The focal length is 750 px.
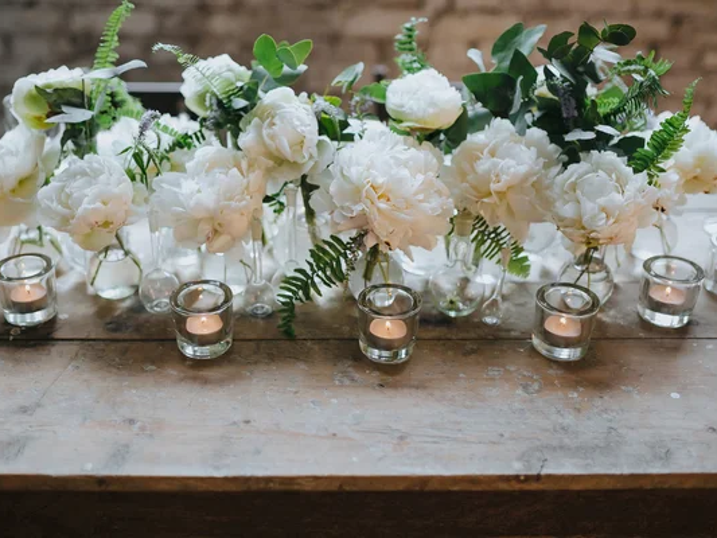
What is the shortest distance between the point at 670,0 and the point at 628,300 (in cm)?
214

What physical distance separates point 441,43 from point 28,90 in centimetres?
212

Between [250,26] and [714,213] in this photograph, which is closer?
[714,213]

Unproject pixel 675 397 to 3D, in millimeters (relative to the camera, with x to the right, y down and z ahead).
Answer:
(435, 176, 1034)

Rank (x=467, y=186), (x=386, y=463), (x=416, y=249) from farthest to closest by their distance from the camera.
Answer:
(x=416, y=249)
(x=467, y=186)
(x=386, y=463)

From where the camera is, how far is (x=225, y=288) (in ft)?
3.63

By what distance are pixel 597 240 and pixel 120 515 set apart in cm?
73

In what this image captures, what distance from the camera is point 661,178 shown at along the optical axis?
3.72 ft

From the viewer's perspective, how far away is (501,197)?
1.07m

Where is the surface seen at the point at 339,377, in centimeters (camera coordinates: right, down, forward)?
(-3, 15, 106)

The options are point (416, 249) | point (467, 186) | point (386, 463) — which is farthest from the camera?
point (416, 249)

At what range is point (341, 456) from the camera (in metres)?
0.92

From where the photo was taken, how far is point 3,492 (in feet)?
3.03

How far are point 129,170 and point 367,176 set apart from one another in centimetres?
38

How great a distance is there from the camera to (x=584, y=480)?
90cm

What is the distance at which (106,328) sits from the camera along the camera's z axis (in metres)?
1.17

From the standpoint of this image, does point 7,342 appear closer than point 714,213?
Yes

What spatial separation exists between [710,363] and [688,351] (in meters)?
0.04

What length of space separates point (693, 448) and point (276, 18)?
2437 mm

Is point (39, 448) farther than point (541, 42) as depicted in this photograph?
No

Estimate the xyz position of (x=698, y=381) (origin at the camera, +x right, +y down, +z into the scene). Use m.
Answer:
(0.48, 0.16, 1.07)

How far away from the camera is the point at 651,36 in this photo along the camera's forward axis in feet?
9.82

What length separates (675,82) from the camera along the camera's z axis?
3.03 metres
